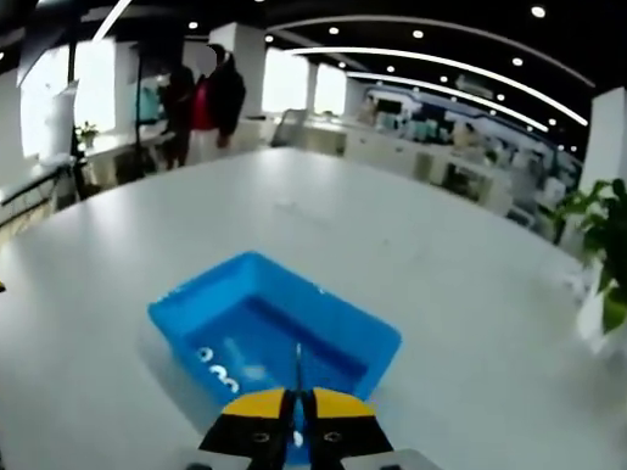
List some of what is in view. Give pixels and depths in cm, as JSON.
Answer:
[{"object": "container", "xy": [268, 315], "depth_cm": 24.6}]

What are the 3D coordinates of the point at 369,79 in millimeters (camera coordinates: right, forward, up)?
(1222, 4662, 3316)

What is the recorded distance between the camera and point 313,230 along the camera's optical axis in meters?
0.429

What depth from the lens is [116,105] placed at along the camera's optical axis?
254.3cm

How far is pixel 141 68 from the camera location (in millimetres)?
1175

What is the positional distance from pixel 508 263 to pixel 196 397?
578mm

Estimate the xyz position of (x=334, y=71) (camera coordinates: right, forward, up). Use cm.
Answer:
(49.3, 469.7, 352.4)

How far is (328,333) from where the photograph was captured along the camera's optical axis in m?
0.218

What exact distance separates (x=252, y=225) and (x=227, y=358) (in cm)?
25.8

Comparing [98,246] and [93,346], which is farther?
[98,246]

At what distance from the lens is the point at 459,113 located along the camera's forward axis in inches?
148.76

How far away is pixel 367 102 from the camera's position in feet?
14.164

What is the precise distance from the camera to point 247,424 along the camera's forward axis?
0.063 meters

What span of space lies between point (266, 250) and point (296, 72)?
5.053m

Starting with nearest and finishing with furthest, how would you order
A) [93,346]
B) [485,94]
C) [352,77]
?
[93,346] → [485,94] → [352,77]

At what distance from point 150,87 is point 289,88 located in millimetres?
3676

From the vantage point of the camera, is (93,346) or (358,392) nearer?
(358,392)

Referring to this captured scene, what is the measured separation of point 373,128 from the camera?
440.2cm
